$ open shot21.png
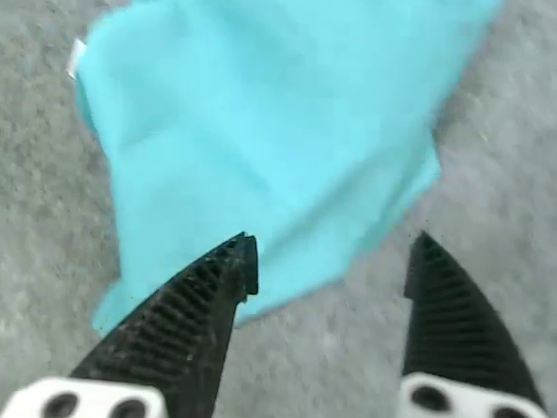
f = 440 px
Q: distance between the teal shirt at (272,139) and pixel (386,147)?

52 mm

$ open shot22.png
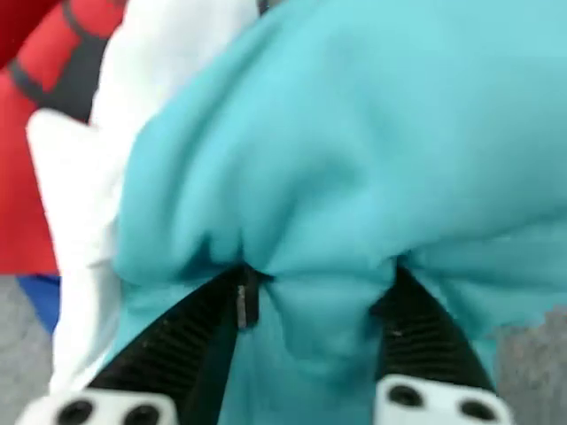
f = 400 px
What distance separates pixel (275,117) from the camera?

104 mm

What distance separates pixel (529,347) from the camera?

138 mm

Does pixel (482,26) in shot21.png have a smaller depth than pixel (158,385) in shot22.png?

nope

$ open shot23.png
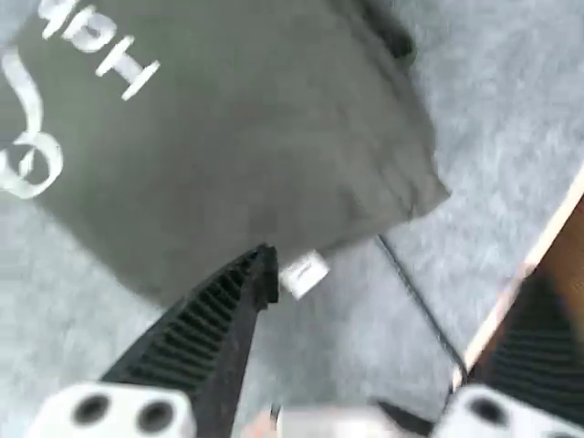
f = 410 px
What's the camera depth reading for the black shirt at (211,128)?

181 mm

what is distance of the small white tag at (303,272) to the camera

203 mm

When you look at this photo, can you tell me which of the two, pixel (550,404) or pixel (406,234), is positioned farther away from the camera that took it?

pixel (406,234)

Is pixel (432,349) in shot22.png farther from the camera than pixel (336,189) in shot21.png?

nope

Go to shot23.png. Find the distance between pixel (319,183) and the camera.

185 mm

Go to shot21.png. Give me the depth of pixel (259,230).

203 mm

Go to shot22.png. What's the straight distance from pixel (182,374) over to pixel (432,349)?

54 mm

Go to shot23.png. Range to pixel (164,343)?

92 mm

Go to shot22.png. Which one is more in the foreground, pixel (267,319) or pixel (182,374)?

pixel (182,374)

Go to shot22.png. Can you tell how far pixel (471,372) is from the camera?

83 mm

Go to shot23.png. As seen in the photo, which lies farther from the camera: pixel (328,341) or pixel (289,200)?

pixel (328,341)

